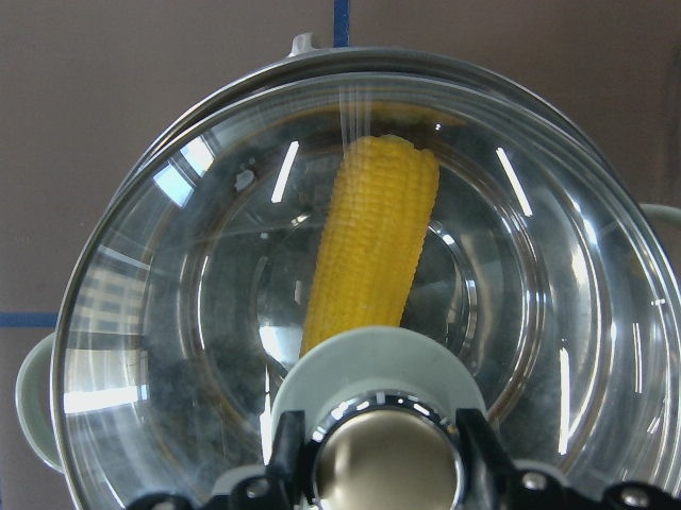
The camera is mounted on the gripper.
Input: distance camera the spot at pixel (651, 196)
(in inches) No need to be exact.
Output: 13 in
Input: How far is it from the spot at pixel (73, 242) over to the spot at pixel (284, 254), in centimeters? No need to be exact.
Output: 16 cm
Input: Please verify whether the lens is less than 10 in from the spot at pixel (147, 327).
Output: Yes
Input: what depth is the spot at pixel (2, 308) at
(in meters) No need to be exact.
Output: 0.33 m
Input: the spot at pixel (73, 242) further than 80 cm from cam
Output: No
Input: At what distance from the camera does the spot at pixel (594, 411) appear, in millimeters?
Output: 216 mm
